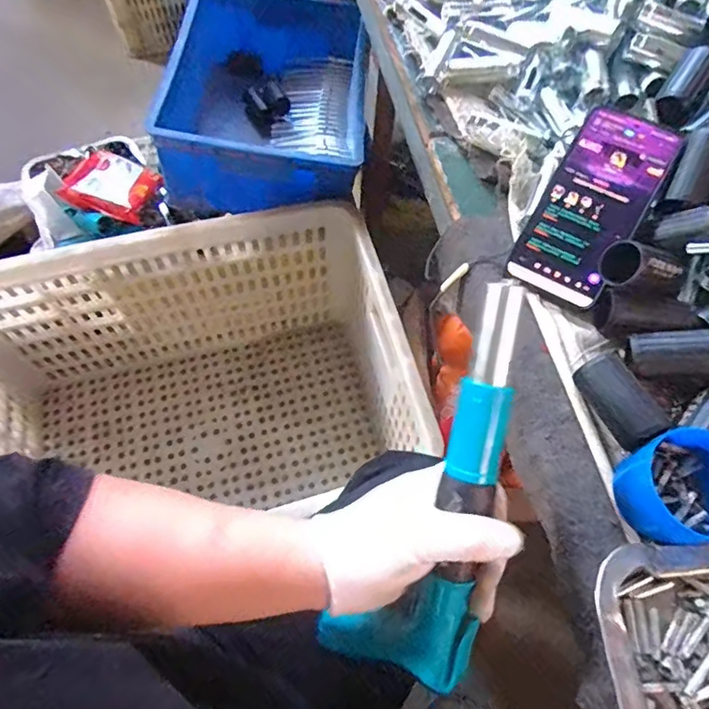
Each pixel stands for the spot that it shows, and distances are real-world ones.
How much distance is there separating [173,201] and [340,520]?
2.249 feet

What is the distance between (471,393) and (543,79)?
1.270 feet

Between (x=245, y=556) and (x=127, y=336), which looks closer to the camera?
(x=245, y=556)

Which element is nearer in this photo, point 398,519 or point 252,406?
point 398,519

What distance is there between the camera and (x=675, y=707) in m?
0.293

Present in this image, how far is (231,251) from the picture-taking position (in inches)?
32.74

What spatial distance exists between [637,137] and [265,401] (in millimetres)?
783

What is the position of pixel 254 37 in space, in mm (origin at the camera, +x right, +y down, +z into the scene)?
(-181, -574, 943)

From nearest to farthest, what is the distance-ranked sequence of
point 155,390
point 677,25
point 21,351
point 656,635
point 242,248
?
point 656,635, point 677,25, point 242,248, point 21,351, point 155,390

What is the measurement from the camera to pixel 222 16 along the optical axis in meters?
0.903

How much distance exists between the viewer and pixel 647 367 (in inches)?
14.80

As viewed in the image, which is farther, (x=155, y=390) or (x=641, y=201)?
(x=155, y=390)

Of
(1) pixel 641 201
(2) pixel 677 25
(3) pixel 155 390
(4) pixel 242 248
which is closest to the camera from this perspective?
(1) pixel 641 201

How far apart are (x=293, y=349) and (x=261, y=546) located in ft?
2.585

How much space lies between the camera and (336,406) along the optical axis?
1.027 meters

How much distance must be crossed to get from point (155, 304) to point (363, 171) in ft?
1.403

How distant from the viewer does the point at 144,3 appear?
137.3 cm

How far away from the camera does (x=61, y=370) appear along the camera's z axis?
99.6 centimetres

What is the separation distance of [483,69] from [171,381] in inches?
31.55

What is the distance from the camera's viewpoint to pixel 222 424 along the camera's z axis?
3.309 feet

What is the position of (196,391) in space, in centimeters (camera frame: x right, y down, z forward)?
(-31.5, 7.4, 103.7)

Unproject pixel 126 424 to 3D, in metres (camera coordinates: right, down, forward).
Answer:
(-0.436, 0.133, 0.997)

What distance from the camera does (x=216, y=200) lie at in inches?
32.07
